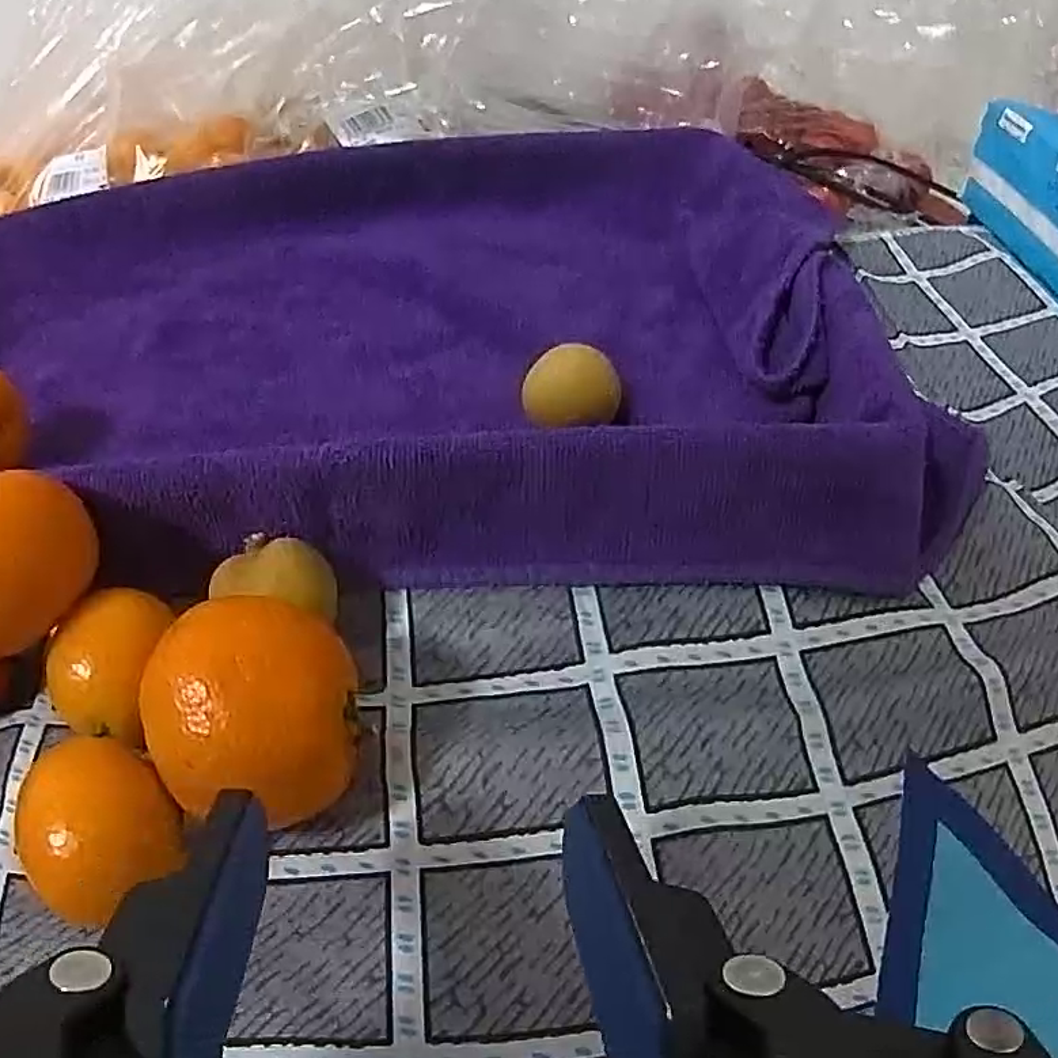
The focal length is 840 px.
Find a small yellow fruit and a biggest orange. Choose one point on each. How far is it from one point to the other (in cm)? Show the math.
Small yellow fruit: at (571, 385), depth ≈ 20.3 cm
Biggest orange: at (251, 706), depth ≈ 13.5 cm
Difference across the image ≈ 9.7 cm
Depth difference = 20.3 − 13.5 = 6.8 cm
Straight-line distance = √(difference across the image² + depth difference²) = √(9.7² + 6.8²) = 11.8 cm
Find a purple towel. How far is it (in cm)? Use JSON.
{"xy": [371, 330], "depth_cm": 26.2}
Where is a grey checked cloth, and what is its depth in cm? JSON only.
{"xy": [670, 710], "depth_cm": 16.0}
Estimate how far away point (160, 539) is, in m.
0.18
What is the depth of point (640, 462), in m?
0.17
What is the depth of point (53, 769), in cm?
13.8
